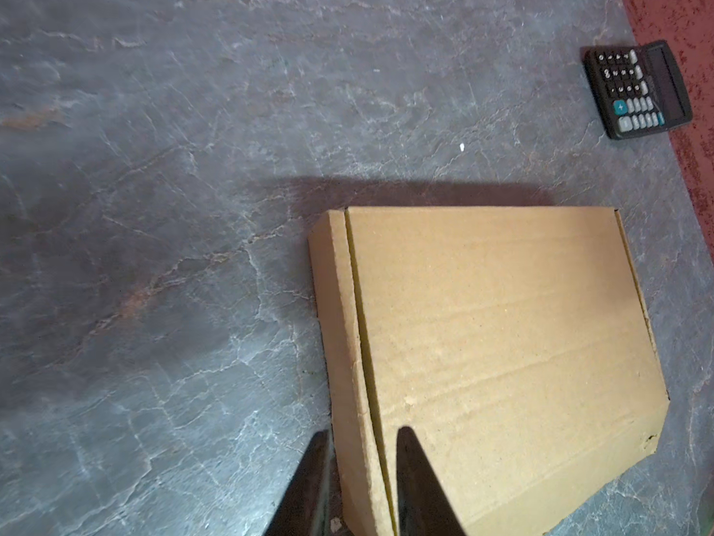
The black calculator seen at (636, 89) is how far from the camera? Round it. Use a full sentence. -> From the viewpoint of this photo, the black calculator seen at (636, 89) is 17 inches away.
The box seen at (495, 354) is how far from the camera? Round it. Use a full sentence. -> From the viewpoint of this photo, the box seen at (495, 354) is 8 inches away.
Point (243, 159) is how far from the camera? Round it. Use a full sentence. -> From the viewpoint of this photo, point (243, 159) is 8 inches away.
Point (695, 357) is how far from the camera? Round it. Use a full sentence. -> From the viewpoint of this photo, point (695, 357) is 16 inches away.
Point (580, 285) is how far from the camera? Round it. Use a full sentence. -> From the viewpoint of this photo, point (580, 285) is 10 inches away.
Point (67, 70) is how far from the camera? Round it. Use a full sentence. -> From the viewpoint of this photo, point (67, 70) is 7 inches away.
